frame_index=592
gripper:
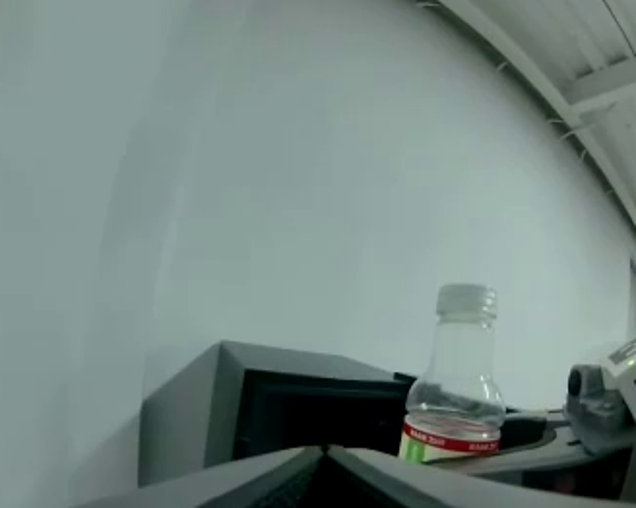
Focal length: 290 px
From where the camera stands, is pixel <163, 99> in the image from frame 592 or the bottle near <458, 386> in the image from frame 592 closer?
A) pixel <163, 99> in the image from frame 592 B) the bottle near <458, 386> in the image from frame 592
B
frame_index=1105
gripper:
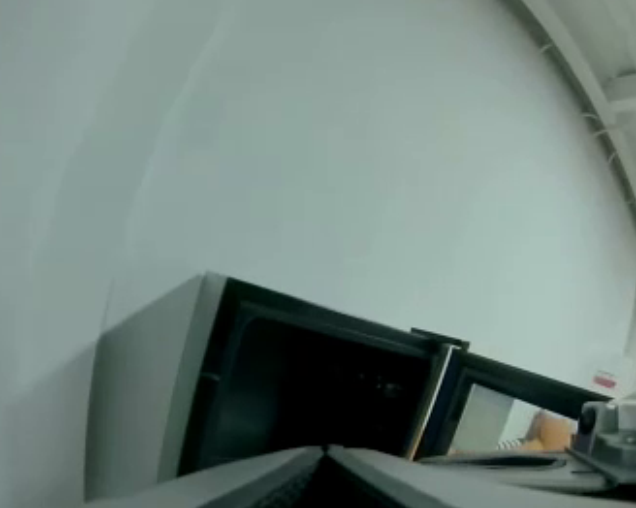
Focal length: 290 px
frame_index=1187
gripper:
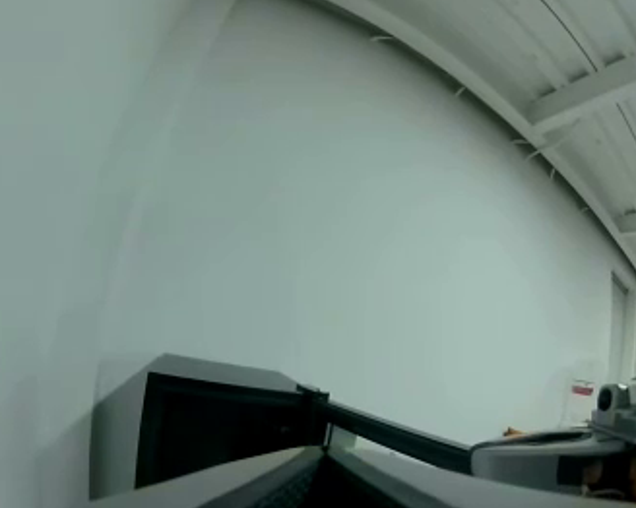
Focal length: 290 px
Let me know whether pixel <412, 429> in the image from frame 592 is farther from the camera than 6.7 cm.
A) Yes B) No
A
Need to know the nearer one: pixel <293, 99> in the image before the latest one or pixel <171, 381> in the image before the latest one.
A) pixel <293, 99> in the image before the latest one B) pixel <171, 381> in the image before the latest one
B
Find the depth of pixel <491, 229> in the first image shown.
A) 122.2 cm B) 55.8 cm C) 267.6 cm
A
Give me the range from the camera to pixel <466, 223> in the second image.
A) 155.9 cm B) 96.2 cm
B
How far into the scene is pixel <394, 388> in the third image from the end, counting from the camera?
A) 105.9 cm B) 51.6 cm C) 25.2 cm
B
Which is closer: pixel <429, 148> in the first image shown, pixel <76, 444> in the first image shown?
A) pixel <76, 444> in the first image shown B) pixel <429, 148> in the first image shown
A
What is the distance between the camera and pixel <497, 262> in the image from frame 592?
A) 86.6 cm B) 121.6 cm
B
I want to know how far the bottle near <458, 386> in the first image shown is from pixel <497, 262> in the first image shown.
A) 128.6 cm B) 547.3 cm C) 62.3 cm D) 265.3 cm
A
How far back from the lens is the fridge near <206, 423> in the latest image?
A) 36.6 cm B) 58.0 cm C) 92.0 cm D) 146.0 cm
B
